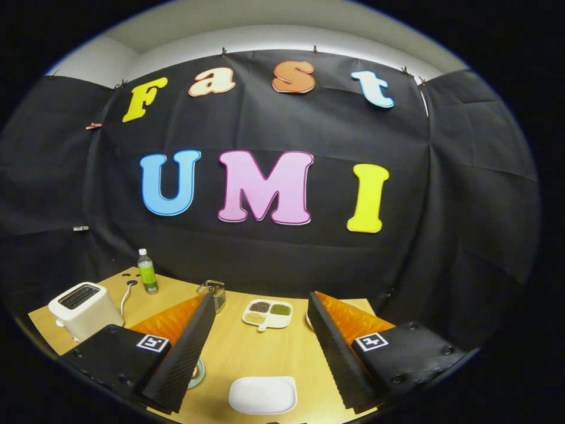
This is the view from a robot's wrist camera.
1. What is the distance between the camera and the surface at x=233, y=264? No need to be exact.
75 cm
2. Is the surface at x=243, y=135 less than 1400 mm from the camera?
yes
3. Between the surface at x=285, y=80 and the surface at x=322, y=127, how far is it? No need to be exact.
32 cm
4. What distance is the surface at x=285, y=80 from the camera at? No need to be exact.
68 cm
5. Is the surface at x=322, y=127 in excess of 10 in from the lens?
yes
